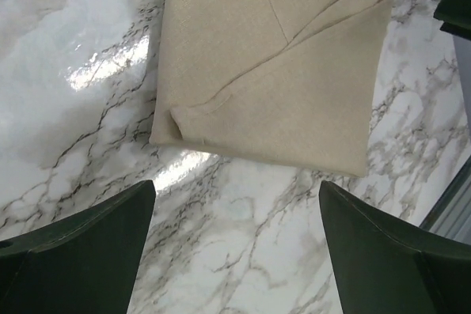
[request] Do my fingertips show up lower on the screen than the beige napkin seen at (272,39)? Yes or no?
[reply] Yes.
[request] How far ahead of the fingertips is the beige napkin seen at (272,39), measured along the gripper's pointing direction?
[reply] Roughly 16.8 cm ahead of the tips.
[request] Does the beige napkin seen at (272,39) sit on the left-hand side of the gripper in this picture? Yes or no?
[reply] no
